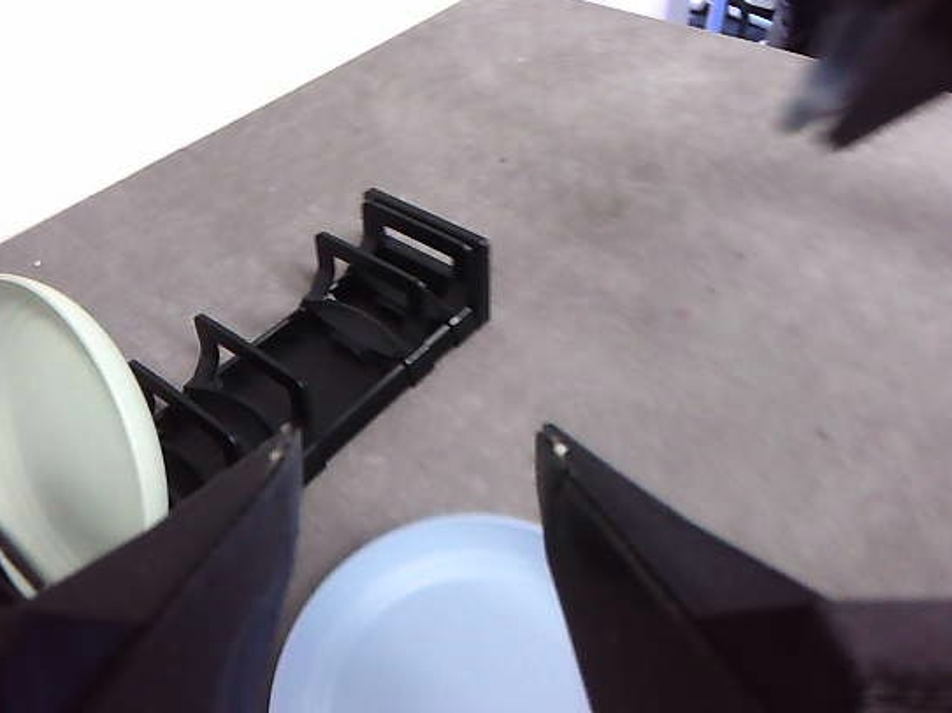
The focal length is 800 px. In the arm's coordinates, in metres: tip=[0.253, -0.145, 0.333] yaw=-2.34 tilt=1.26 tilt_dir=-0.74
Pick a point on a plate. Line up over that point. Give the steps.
Plate: pixel (438, 620)
Going straight down, the gripper lands: below the image
Error right in the image ≈ -0.018 m
Error up in the image ≈ 0.144 m
Image right, in the arm's axes = (cos(yaw), sin(yaw)) = (cos(-2.34), sin(-2.34)) = (-0.696, -0.718)
Image up, in the arm's axes = (-sin(yaw), cos(yaw)) = (0.718, -0.696)
Move = error right × image right + error up × image up = -0.018 × (-0.696, -0.718) + 0.144 × (0.718, -0.696) = (0.116, -0.087) m
Goal = tip + move = (0.253, -0.145) + (0.116, -0.087) = (0.369, -0.232) m
Length of the move = √(0.116² + (-0.087)²) = 0.145 m
Lined up already (within 0.02 m)? 0.145 ≥ 0.02, so no
